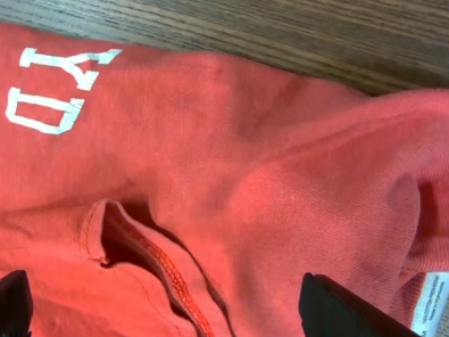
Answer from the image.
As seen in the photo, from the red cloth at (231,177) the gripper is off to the left.
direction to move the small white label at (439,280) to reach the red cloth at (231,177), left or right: left
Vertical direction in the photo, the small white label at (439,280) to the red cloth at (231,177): up.
